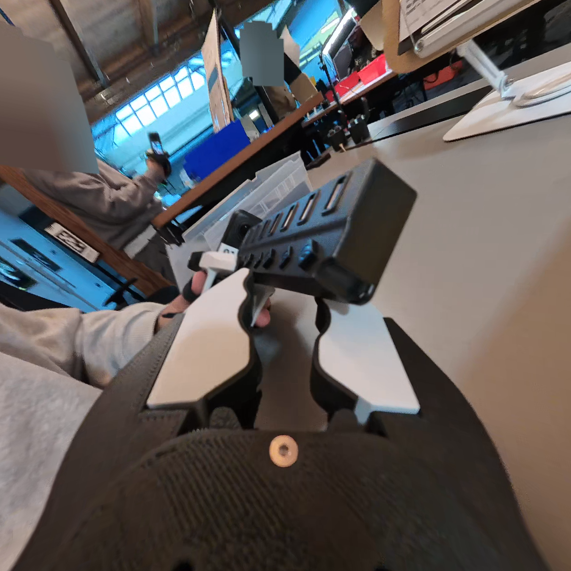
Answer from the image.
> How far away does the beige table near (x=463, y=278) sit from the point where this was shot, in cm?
20.0
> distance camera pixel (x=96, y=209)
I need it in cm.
100.5
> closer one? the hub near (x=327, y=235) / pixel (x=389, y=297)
hub near (x=327, y=235)
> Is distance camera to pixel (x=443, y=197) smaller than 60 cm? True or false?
true
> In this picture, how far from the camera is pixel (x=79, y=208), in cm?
102.6
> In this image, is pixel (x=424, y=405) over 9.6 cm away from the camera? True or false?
false
